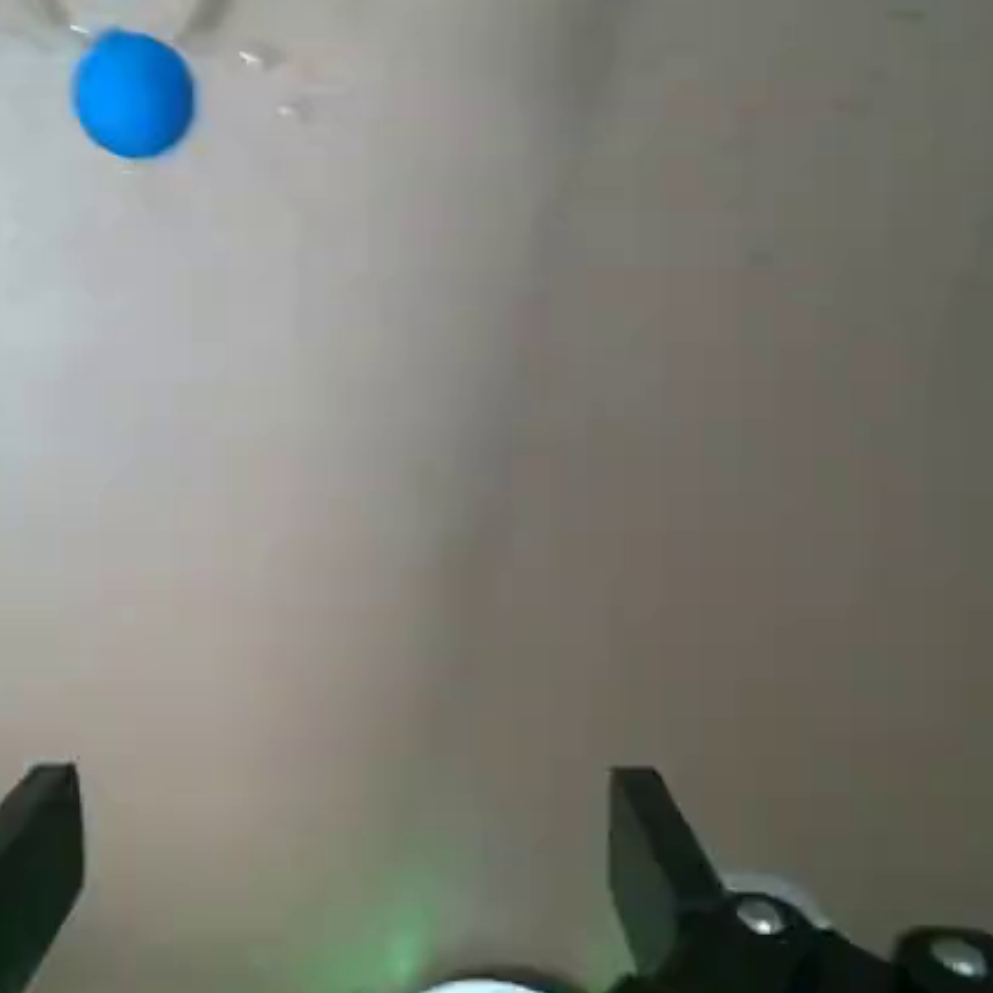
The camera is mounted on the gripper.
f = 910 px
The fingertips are 13.2 inches off the table.
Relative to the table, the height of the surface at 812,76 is 0.0 inches.
